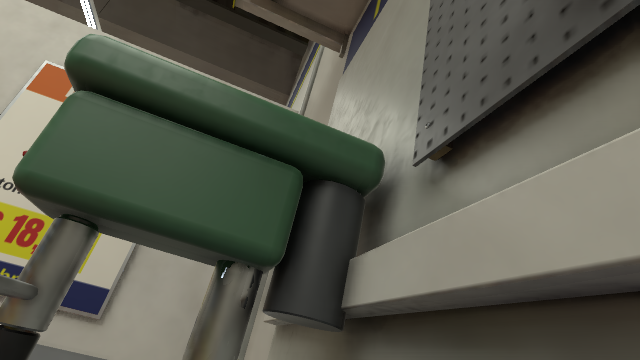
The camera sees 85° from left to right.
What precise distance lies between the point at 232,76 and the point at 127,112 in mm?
5005

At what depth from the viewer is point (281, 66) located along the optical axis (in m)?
5.329

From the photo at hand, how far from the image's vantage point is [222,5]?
4.946 metres

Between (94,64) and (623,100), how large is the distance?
46.2 cm

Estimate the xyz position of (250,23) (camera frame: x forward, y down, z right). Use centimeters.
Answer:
(506.4, -227.3, -100.9)

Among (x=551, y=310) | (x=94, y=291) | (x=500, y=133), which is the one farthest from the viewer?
(x=94, y=291)

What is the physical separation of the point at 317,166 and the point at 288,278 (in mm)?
138

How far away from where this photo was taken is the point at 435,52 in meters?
0.431

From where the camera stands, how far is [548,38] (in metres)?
0.248

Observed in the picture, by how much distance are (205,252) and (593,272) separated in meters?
0.340

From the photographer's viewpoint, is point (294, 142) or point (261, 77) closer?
point (294, 142)

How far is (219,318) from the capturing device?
364 millimetres

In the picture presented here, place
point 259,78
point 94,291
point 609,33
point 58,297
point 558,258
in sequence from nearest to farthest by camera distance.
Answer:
1. point 558,258
2. point 609,33
3. point 58,297
4. point 94,291
5. point 259,78

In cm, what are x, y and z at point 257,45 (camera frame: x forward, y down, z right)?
(533.0, -205.6, -95.6)

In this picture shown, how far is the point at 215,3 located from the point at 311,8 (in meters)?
4.170

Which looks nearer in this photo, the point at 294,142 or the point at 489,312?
the point at 489,312

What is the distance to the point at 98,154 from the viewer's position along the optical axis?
0.355 meters

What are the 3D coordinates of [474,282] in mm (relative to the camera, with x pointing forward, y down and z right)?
(215, 63, 95)

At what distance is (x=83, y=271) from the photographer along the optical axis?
1775mm

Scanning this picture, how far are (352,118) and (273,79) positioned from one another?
15.186 ft

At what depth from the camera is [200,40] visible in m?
5.015

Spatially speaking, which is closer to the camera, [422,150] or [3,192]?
[422,150]

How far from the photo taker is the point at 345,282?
41.1 cm
